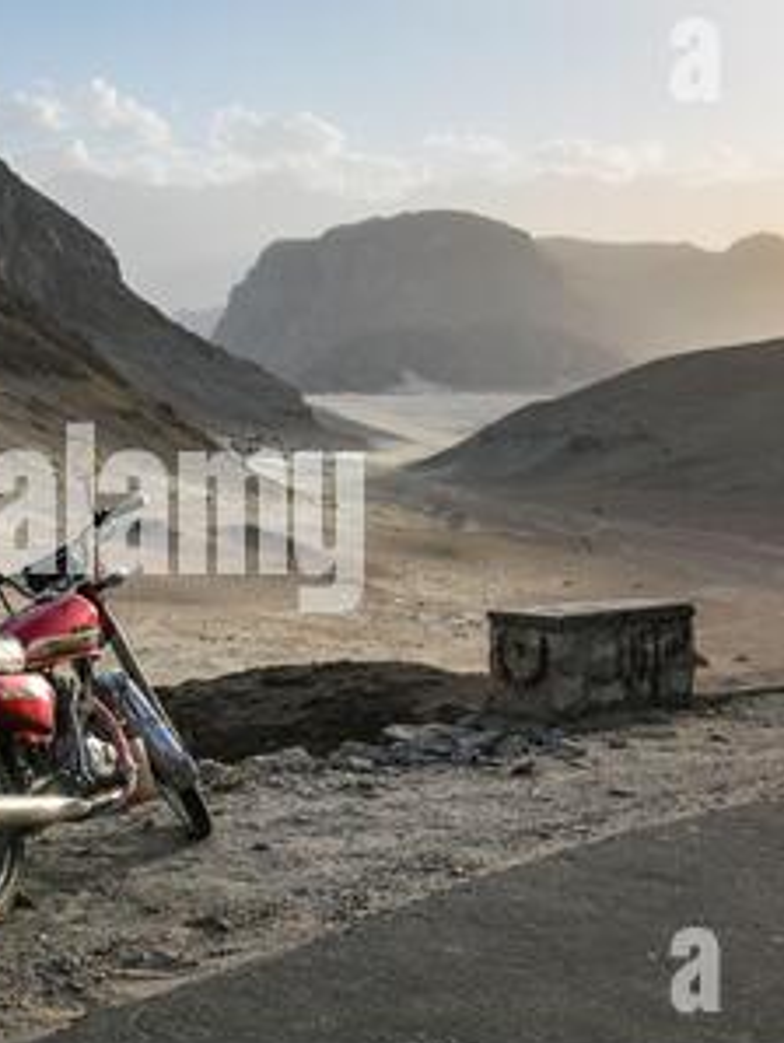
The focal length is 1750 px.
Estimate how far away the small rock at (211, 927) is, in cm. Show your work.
Endpoints: (185, 924), (232, 929)
True span ≈ 17.7 cm
Span in pixels = sqrt((232 - 185)^2 + (929 - 924)^2) = 47 px
Depth = focal length * true span / span in pixels = 1750 * 17.7 / 47 = 659.0 cm
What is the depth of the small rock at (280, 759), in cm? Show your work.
Endpoints: (250, 760), (318, 758)
True span ≈ 38.1 cm
Span in pixels = sqrt((318 - 250)^2 + (760 - 758)^2) = 68 px
Depth = focal length * true span / span in pixels = 1750 * 38.1 / 68 = 980.5 cm
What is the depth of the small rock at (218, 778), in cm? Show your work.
Endpoints: (199, 776), (244, 776)
True span ≈ 24.6 cm
Span in pixels = 244 - 199 = 45 px
Depth = focal length * true span / span in pixels = 1750 * 24.6 / 45 = 956.7 cm
